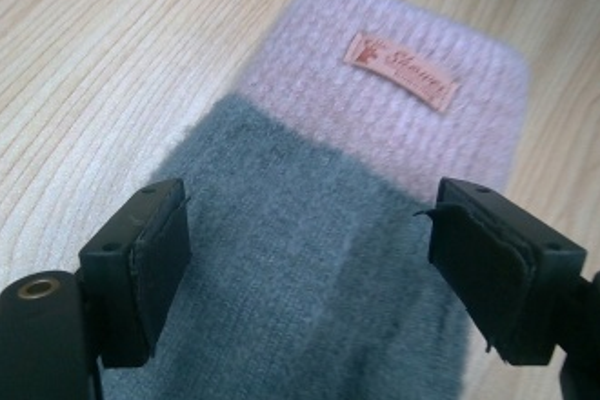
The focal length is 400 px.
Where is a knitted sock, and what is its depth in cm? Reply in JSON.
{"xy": [311, 342], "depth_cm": 10.6}
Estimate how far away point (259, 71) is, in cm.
14.8
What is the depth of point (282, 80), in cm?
14.6
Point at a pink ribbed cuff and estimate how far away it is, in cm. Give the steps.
Pixel: (346, 108)
Edges: (274, 29), (513, 148)
Span in the image = √((513 − 274)² + (148 − 29)²) = 267 px
Real span ≈ 10.5 cm
Distance = focal length × real span / span in the image = 400 × 10.5 / 267 = 15.7 cm
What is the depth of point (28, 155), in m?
0.131
